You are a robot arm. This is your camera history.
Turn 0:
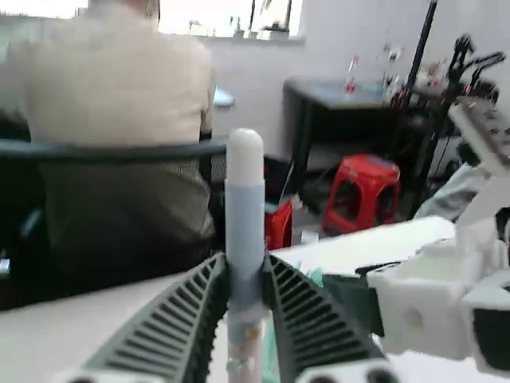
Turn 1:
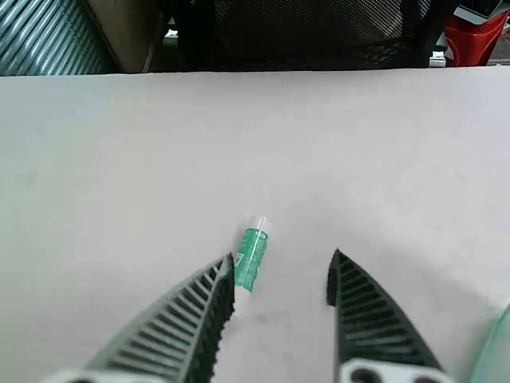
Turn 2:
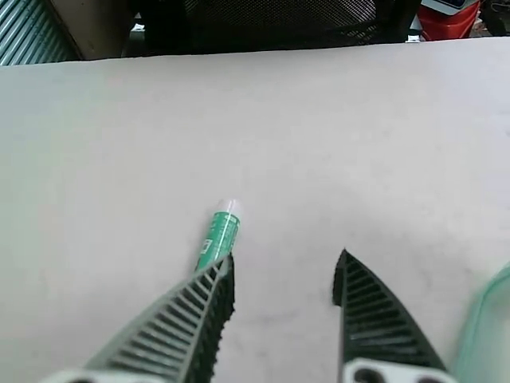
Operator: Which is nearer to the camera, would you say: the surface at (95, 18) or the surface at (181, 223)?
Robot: surface at (181, 223)
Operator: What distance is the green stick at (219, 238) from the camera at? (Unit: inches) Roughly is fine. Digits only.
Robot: 9
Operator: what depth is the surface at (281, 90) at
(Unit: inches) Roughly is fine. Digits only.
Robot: 14
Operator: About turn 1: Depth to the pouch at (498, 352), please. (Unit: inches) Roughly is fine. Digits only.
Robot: 9
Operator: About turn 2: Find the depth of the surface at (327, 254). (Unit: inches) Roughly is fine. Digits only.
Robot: 10
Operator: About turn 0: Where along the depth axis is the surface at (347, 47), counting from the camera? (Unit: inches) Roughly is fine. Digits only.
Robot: 101
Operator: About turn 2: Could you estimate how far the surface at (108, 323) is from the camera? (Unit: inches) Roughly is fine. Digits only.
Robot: 9
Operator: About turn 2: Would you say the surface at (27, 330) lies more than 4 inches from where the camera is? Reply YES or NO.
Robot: YES
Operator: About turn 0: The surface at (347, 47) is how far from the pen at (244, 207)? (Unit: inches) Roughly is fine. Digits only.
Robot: 108
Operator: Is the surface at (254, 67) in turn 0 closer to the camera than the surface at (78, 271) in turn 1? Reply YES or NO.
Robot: NO
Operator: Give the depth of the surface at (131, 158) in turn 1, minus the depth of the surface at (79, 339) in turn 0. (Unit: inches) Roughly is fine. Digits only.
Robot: -5
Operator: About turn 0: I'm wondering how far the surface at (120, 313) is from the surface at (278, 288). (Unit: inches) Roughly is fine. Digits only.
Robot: 18
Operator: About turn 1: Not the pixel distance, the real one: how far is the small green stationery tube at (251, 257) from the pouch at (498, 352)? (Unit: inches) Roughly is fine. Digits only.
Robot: 7
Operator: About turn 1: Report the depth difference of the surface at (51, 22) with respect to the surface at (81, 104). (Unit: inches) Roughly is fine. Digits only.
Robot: 20
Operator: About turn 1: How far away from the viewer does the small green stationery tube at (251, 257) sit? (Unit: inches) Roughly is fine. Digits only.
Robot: 10
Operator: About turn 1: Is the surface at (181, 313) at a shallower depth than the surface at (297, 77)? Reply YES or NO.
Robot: YES
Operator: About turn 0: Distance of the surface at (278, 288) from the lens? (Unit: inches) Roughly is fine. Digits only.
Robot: 4
